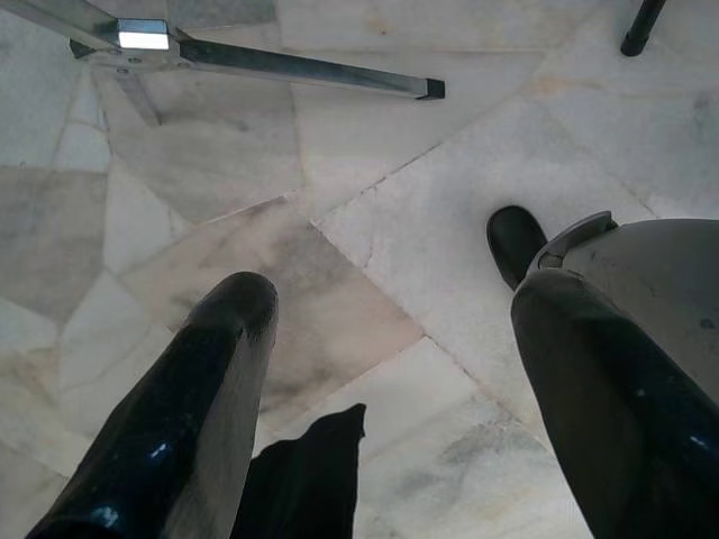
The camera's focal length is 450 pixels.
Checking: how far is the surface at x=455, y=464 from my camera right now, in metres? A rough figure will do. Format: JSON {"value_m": 0.68}
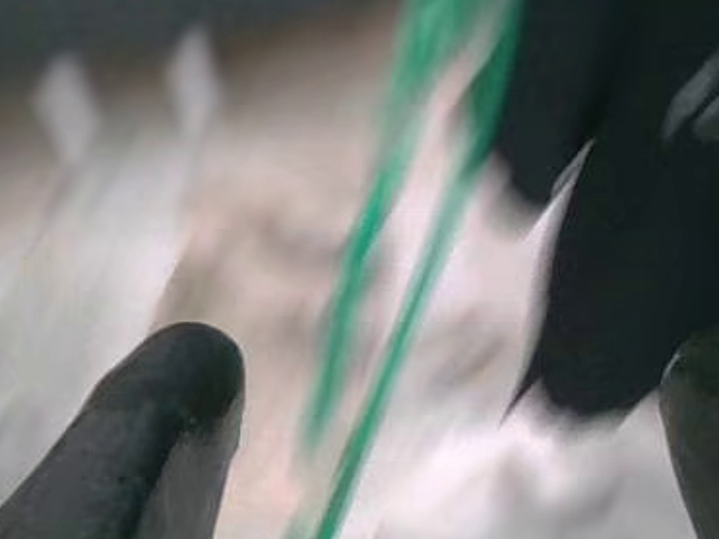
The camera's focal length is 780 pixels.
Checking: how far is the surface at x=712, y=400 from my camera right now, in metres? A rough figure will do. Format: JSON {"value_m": 0.09}
